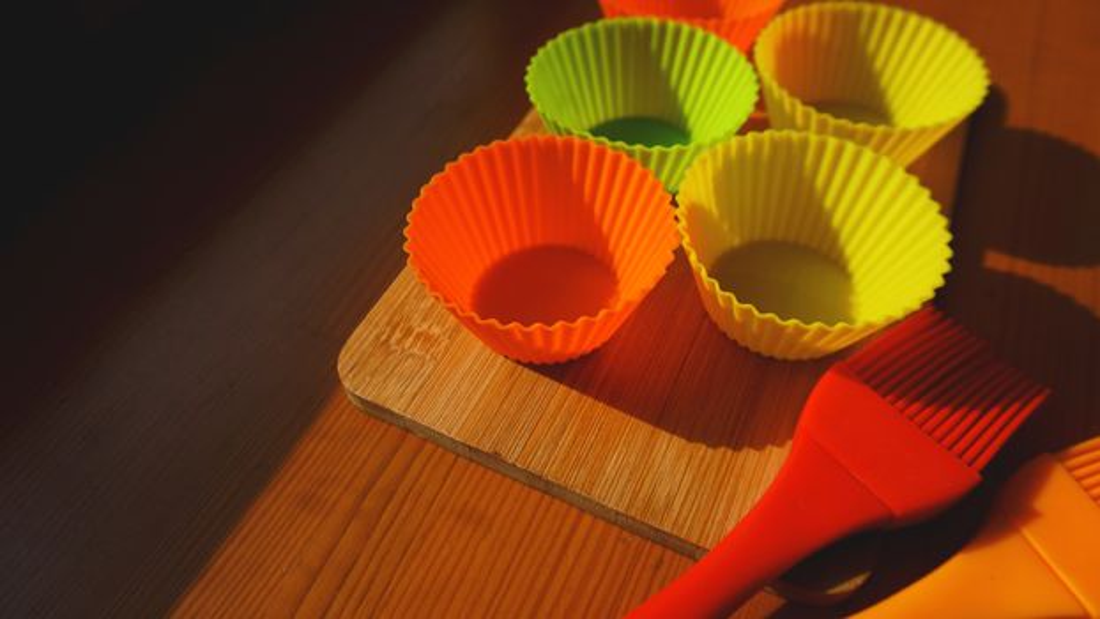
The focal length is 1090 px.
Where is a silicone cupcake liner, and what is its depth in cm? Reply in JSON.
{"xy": [807, 241], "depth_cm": 29.9}
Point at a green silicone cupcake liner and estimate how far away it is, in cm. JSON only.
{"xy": [644, 89], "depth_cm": 33.1}
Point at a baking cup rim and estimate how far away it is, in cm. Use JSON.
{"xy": [816, 324], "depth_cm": 25.2}
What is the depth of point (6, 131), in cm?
32.4
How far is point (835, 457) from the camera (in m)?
0.244
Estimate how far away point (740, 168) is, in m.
0.285
